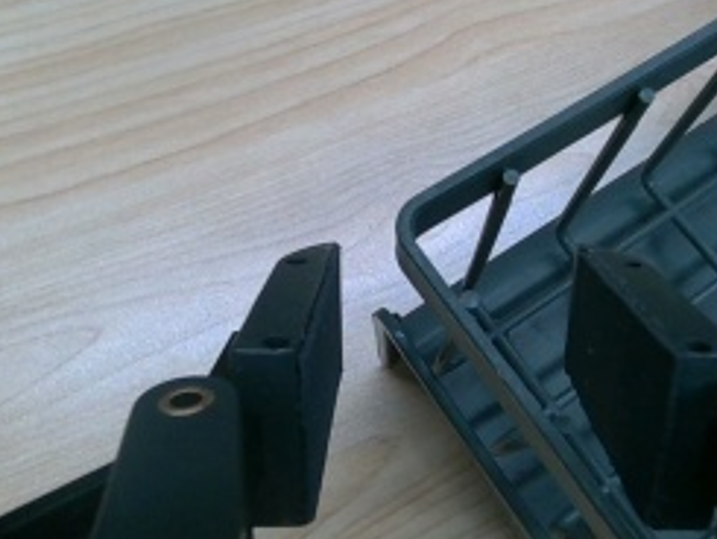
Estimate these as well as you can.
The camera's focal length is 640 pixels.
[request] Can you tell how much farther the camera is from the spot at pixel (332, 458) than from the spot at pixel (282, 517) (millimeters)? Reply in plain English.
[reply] Measured from the camera, the spot at pixel (332, 458) sits behind the spot at pixel (282, 517) by 93 mm.
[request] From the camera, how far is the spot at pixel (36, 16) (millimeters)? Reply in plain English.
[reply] The camera is separated from the spot at pixel (36, 16) by 229 mm.
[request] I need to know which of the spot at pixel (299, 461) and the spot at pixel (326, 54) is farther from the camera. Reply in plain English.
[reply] In terms of distance to the camera, between the spot at pixel (299, 461) and the spot at pixel (326, 54) the larger belongs to the spot at pixel (326, 54).
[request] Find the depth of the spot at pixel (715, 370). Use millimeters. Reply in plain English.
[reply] The spot at pixel (715, 370) lies at roughly 70 mm from the camera.
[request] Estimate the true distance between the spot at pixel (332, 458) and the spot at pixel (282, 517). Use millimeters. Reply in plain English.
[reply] Between the spot at pixel (332, 458) and the spot at pixel (282, 517), the distance is 95 mm.
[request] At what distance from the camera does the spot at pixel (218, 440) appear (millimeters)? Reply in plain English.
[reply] The distance between the camera and the spot at pixel (218, 440) comes out to 66 mm.
